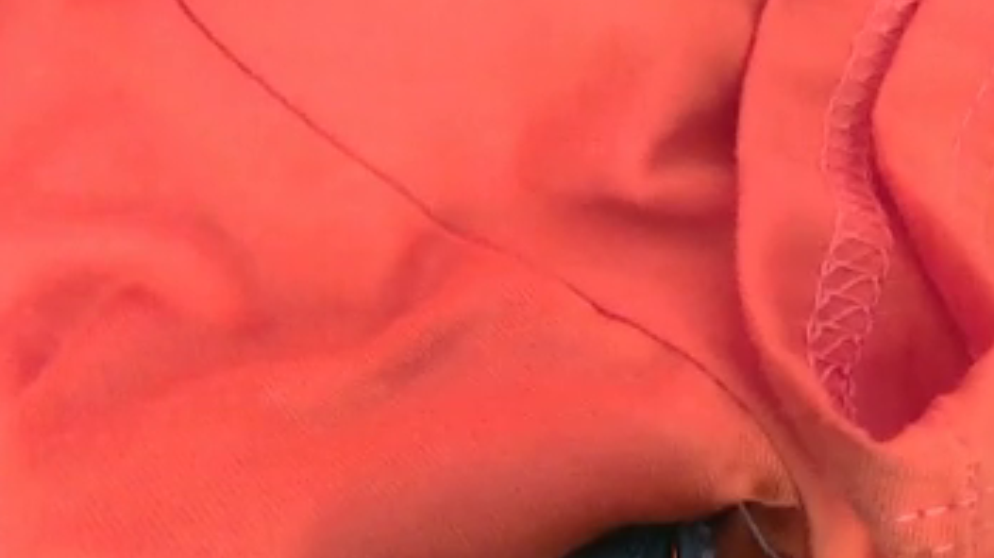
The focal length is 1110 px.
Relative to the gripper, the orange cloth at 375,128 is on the left.
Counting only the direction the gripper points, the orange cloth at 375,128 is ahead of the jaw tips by 1.1cm.
